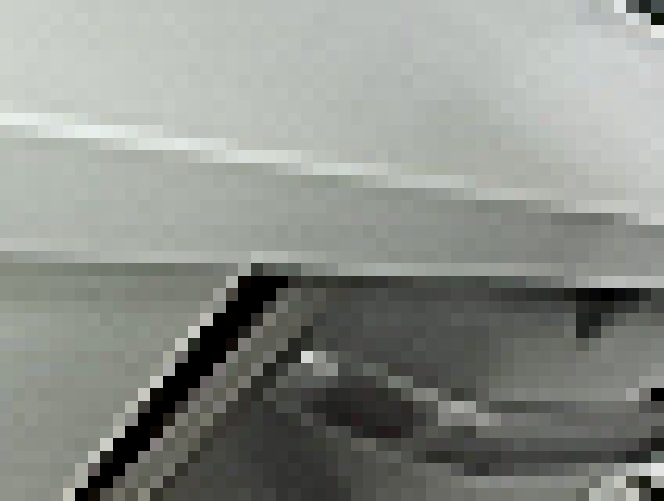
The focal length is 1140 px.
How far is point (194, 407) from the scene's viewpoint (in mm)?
441

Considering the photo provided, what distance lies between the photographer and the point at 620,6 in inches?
44.45

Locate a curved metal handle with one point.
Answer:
(469, 432)

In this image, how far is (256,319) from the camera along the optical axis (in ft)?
1.373

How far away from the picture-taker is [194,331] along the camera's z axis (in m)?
0.411

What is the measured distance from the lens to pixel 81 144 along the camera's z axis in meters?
0.266

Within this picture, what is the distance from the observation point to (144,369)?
409 millimetres

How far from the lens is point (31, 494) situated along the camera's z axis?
43.1cm

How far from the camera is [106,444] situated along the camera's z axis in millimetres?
437
